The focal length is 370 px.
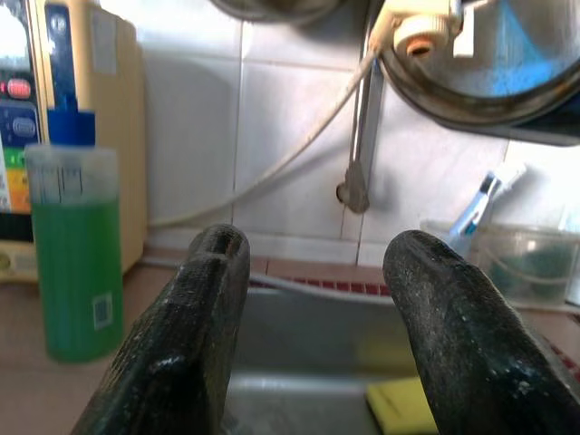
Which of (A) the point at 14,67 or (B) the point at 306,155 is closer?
(A) the point at 14,67

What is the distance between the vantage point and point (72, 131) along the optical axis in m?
0.26

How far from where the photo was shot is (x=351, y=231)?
535 mm

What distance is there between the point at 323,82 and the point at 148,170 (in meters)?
0.27

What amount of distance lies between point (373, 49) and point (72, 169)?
26.6 cm

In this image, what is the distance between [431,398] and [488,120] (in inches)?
18.17

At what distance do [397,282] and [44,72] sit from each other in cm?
34.3

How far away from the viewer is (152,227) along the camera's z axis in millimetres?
521

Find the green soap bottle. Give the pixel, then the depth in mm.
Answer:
[77, 263], 267 mm

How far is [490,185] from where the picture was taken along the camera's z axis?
1.407 feet

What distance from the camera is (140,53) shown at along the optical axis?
425mm

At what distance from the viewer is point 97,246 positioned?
0.27 meters

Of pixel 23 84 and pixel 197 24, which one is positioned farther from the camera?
pixel 197 24

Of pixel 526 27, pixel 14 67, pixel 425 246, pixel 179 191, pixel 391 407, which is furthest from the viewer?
pixel 179 191

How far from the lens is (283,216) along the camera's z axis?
52.7cm

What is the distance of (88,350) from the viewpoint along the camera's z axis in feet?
0.95

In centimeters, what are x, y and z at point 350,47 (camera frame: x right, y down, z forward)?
(7.4, -21.6, 46.9)

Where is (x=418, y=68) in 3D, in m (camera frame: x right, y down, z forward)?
(0.148, -0.173, 0.431)
